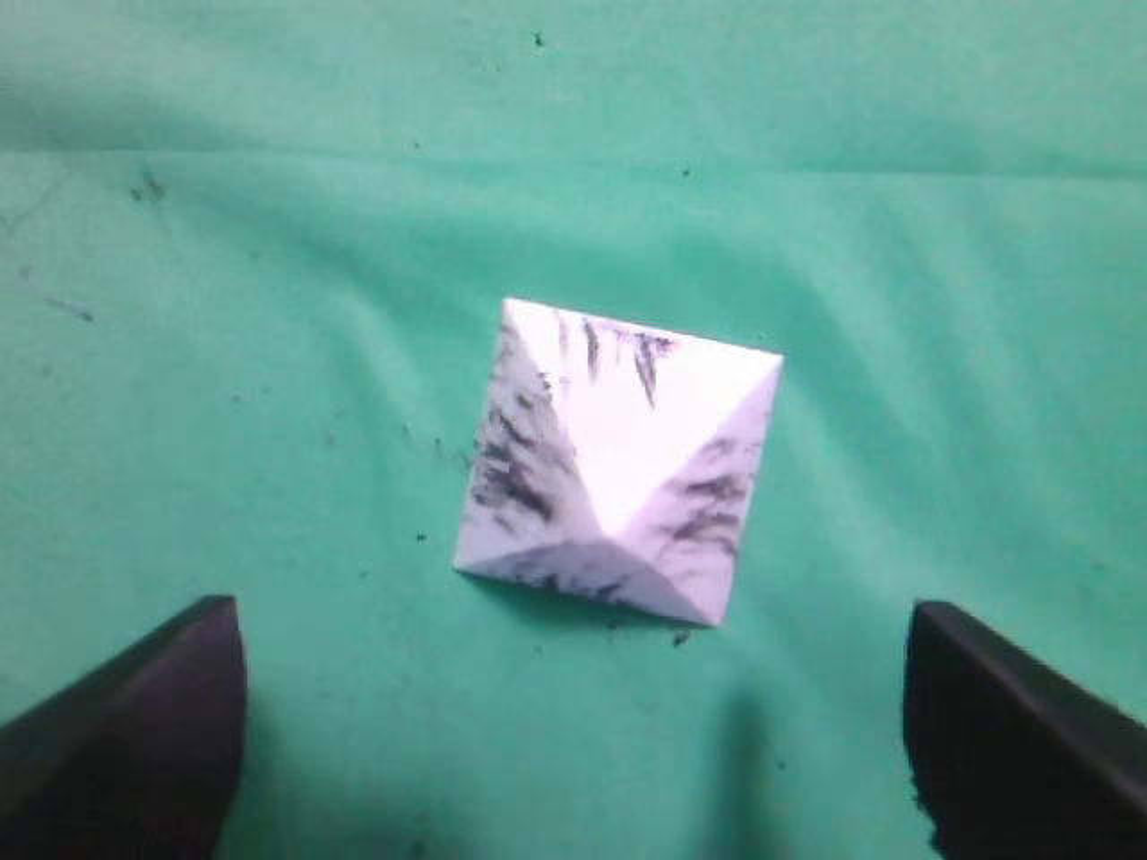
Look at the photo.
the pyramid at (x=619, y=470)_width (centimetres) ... 6
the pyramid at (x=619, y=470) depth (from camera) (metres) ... 0.19
